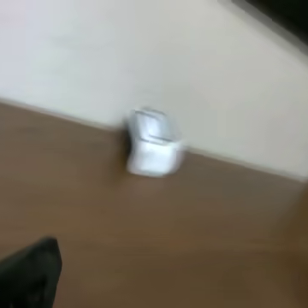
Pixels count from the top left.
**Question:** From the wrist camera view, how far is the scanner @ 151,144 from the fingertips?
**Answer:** roughly 41.1 cm

